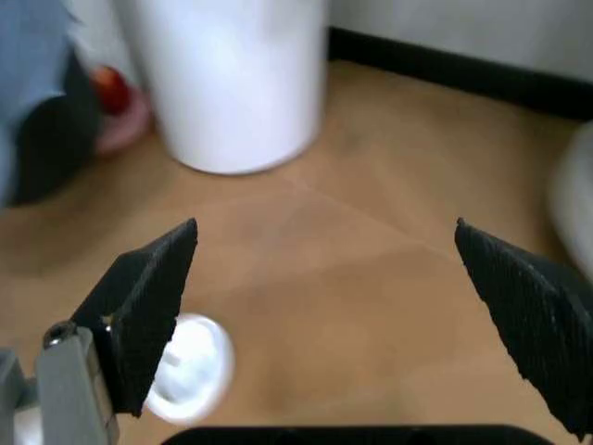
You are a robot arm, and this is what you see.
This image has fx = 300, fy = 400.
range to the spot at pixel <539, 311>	7.8 cm
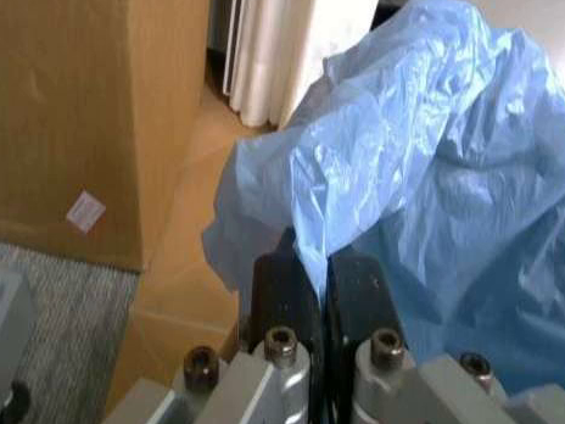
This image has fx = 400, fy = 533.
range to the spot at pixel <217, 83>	77.1 cm
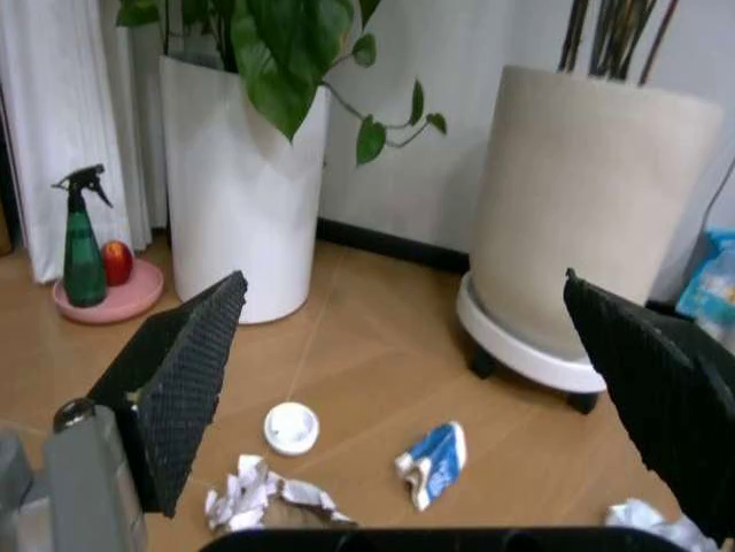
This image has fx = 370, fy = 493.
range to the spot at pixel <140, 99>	95.7 cm
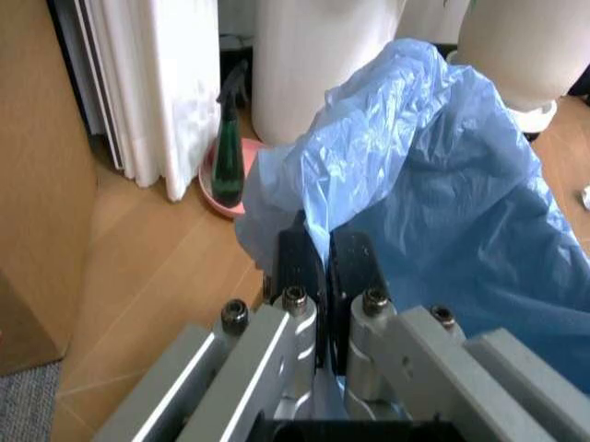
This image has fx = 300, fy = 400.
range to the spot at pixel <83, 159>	55.9 cm
